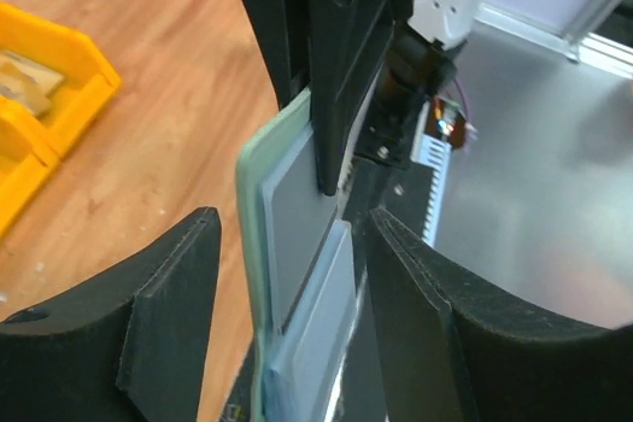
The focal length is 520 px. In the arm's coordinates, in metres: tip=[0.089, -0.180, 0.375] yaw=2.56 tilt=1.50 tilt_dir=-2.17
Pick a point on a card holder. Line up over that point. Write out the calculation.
Card holder: pixel (300, 217)
Spot straight below the gripper: (284, 217)
Error right in the image ≈ 0.009 m
Error up in the image ≈ 0.014 m
Image right, in the arm's axes = (cos(yaw), sin(yaw)) = (cos(2.56), sin(2.56)) = (-0.836, 0.549)
Image up, in the arm's axes = (-sin(yaw), cos(yaw)) = (-0.549, -0.836)
Move = error right × image right + error up × image up = 0.009 × (-0.836, 0.549) + 0.014 × (-0.549, -0.836) = (-0.015, -0.007) m
Target = tip + move = (0.089, -0.180) + (-0.015, -0.007) = (0.074, -0.187) m
Distance to move = √((-0.015)² + (-0.007)²) = 0.017 m
Lined up already (within 0.02 m)? 0.017 < 0.02, so yes
